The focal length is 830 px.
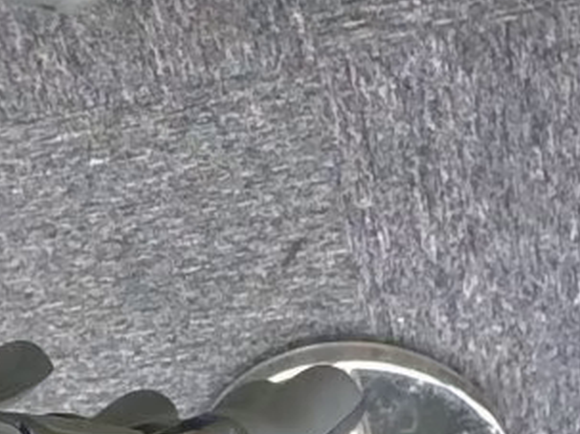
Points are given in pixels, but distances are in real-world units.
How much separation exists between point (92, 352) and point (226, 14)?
1.190 feet

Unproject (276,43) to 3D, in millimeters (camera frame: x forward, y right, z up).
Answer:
(696, -13, 146)

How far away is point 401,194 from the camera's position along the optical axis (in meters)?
0.75

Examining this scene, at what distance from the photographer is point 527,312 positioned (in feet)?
2.63

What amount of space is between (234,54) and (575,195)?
31.4cm

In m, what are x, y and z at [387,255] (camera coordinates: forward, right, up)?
(0.776, 0.084, -0.034)

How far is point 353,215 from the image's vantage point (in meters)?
0.76

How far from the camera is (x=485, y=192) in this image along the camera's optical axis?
754mm

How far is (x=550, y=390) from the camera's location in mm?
835

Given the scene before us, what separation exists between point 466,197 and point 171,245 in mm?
264

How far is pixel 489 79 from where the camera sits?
2.342 ft

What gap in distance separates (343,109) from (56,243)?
294 millimetres

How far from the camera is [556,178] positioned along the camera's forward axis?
0.75 meters

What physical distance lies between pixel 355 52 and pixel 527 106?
5.84 inches

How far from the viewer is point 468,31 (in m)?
0.70

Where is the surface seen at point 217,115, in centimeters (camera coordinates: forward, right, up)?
(71.9, -6.5, 8.9)

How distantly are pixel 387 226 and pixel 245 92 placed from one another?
6.93 inches

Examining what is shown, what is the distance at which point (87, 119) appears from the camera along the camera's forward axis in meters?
0.72
